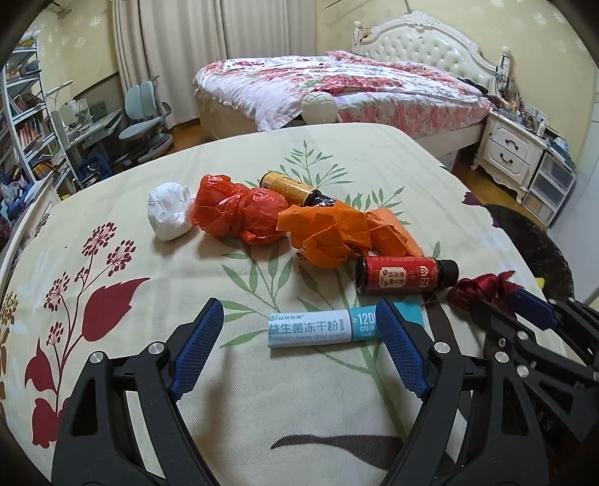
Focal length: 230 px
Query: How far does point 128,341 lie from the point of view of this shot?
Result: Point 128,341 sits about 116 mm away.
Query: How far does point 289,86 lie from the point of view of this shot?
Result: Point 289,86 sits about 559 mm away.
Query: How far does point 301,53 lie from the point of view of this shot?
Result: Point 301,53 sits about 2314 mm away.
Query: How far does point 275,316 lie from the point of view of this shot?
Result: Point 275,316 sits about 119 mm away.
